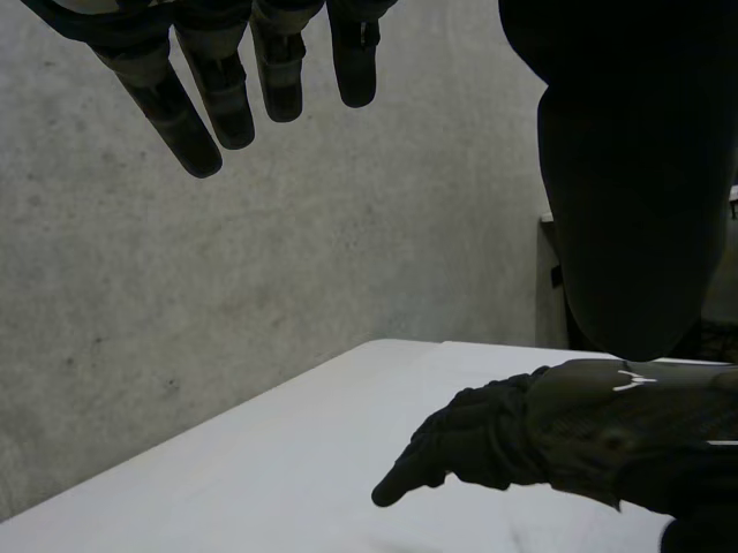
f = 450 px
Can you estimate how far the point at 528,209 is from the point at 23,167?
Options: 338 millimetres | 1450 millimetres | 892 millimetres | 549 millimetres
1450 millimetres
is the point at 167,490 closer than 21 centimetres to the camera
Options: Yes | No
No
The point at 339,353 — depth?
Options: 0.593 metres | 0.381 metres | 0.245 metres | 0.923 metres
0.923 metres
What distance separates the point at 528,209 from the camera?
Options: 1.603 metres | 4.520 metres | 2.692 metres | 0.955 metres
1.603 metres
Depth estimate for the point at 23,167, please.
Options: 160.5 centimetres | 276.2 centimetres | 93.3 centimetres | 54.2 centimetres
54.2 centimetres
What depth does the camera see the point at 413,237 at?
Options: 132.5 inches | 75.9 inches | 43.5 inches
43.5 inches
